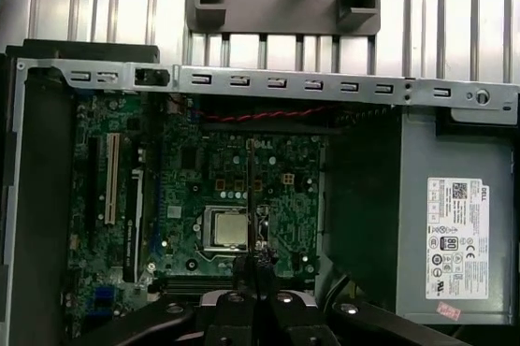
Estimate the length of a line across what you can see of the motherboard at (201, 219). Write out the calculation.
Physical size: about 24.3 cm
Edges: (70, 213), (317, 226)
Size in the image = sqrt((317 - 70)^2 + (226 - 213)^2) = 247 px
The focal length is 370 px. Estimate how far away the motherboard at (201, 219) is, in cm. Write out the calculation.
Depth = focal length * physical size / size in the image = 370 * 24.3 / 247 = 36.4 cm
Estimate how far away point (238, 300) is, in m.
0.117
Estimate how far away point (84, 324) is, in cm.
34.8
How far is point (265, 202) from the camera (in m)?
0.371
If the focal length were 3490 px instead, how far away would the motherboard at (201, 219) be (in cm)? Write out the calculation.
Depth = focal length * physical size / size in the image = 3490 * 24.3 / 247 = 343.3 cm
